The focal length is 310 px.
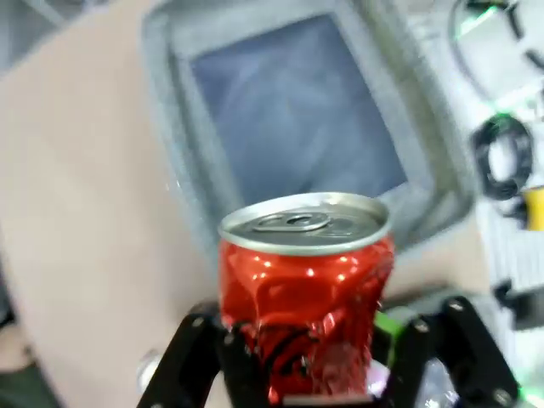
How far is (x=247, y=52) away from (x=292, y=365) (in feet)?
0.937

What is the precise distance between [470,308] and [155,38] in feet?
0.968

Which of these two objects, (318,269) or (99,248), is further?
(99,248)

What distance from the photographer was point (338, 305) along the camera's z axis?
9.2 cm

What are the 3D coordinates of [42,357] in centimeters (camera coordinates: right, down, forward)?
(-30.3, 19.6, 28.9)

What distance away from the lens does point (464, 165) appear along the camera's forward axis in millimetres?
216

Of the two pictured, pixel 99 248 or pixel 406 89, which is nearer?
pixel 406 89

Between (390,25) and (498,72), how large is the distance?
0.269 meters

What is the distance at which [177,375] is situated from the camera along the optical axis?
85 mm

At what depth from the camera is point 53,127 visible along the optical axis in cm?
28.9

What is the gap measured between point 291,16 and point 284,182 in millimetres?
178

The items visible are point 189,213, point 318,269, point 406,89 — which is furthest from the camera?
point 406,89

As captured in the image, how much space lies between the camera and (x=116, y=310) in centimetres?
29.0

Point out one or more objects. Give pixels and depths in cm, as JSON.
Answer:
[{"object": "dented red metal drink can", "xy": [306, 290], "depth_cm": 9.1}]

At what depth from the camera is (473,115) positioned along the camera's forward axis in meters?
0.427

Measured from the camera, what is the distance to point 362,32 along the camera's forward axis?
27.5cm

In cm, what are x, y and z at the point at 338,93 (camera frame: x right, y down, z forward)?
(6.6, -11.4, 28.6)

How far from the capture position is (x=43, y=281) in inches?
11.36
